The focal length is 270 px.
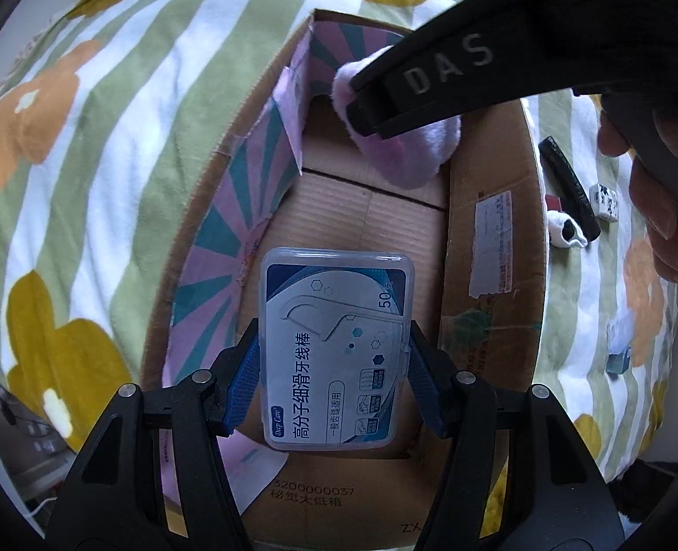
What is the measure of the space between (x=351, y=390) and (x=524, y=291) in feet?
0.336

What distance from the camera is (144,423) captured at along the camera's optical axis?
6.1 centimetres

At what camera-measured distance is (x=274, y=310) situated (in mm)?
106

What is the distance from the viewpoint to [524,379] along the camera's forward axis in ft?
0.341

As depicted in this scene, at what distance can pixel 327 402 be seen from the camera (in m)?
0.109

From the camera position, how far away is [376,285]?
0.364 ft

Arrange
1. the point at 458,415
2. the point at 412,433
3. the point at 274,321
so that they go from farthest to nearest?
the point at 412,433, the point at 274,321, the point at 458,415

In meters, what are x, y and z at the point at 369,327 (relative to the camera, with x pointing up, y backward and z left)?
(-0.022, -0.112, -0.013)

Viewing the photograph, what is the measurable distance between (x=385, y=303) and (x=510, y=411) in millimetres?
67

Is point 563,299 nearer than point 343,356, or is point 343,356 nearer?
point 343,356

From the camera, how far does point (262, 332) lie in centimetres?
10.5

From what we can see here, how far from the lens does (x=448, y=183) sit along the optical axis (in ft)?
0.712

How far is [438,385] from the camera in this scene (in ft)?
0.266

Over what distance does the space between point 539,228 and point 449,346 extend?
0.104 m

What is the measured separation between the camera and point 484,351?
5.48 inches

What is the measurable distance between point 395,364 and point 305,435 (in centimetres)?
5.2

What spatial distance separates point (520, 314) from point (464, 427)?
0.087m

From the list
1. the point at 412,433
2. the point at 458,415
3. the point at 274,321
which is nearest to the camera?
the point at 458,415

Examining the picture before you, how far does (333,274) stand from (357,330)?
0.025m

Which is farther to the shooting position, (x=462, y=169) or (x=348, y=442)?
(x=462, y=169)

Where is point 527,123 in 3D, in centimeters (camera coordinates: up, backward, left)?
(9.8, -12.1, -12.2)

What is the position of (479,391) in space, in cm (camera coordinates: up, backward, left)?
(-3.7, -7.3, -4.6)
